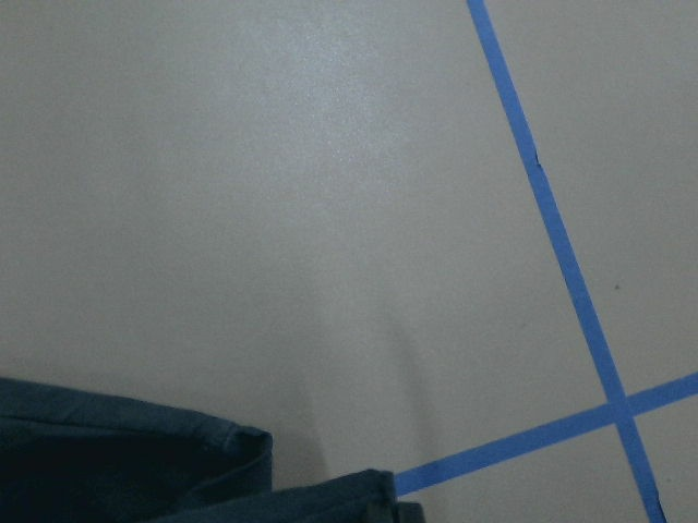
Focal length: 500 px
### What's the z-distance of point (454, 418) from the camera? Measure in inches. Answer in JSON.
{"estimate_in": 9.5}

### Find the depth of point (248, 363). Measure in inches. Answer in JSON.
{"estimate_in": 9.4}

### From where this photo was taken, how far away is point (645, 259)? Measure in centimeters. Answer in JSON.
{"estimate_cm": 26.6}

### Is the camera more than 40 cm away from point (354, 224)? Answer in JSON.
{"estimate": false}

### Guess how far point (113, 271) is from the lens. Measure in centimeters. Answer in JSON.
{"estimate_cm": 24.0}

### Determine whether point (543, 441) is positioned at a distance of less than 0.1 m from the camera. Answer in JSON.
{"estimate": false}

